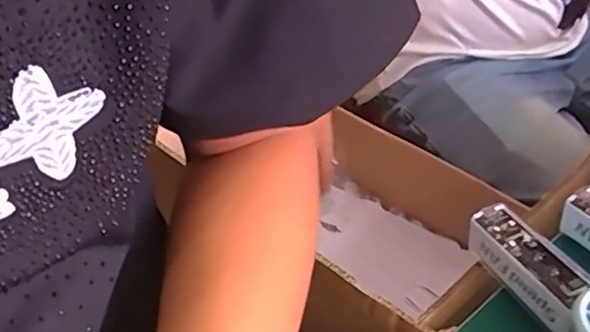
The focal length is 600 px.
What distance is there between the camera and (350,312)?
0.417 metres

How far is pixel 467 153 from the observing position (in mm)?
805

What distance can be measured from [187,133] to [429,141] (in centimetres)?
60.4

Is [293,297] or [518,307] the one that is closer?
[293,297]

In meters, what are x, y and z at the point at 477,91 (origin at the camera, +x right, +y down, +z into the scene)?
(0.251, -0.101, 0.829)

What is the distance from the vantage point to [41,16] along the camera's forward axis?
6.61 inches

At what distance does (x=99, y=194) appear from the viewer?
21.5 cm

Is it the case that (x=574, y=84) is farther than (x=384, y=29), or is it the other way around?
(x=574, y=84)

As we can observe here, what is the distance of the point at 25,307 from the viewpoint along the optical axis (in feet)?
0.783

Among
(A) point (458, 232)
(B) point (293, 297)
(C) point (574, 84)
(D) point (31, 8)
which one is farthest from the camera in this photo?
(C) point (574, 84)

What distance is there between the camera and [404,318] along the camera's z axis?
0.378 m

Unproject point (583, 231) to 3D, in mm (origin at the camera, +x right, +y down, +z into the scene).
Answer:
(199, 45, 408)

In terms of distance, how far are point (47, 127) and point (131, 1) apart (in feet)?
0.154

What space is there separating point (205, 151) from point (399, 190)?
0.575 meters

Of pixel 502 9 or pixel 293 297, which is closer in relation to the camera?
pixel 293 297

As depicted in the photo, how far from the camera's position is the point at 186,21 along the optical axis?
0.225 m

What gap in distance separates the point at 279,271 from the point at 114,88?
11.9 cm

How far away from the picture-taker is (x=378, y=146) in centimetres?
84.4

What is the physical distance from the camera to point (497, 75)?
2.850 ft

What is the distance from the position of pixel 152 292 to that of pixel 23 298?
0.093 m

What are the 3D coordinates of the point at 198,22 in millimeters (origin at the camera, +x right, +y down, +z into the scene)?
(-35, -53, 226)

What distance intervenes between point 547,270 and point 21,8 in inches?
12.47

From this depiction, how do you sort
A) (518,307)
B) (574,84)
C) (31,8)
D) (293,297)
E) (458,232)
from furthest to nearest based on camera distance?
(574,84)
(458,232)
(518,307)
(293,297)
(31,8)
